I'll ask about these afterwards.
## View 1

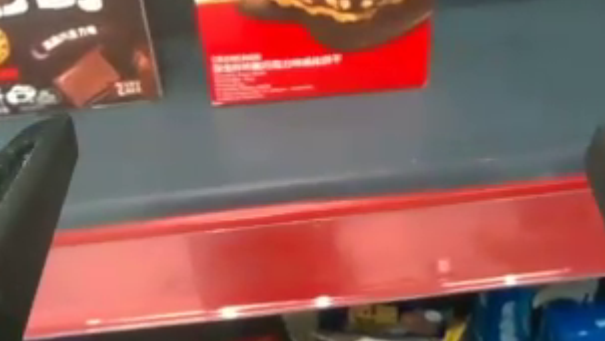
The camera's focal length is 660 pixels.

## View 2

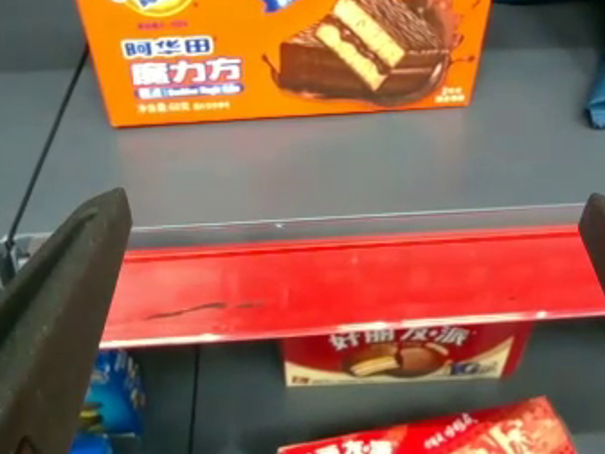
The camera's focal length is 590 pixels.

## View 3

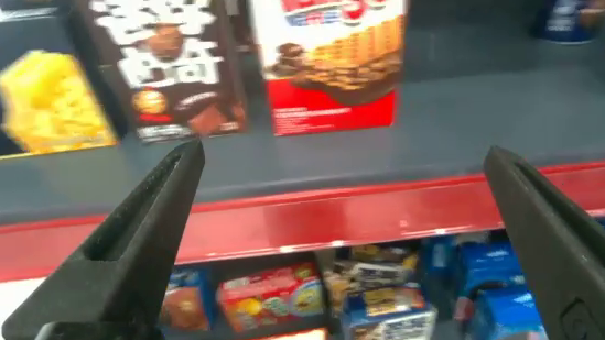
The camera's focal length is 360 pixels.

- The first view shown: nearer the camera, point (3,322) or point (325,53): point (3,322)
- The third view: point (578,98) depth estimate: 308 mm
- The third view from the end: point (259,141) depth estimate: 273 mm
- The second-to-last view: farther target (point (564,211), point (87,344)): point (564,211)
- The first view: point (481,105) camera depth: 289 mm
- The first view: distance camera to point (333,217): 243 mm
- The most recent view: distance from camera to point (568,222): 86 mm
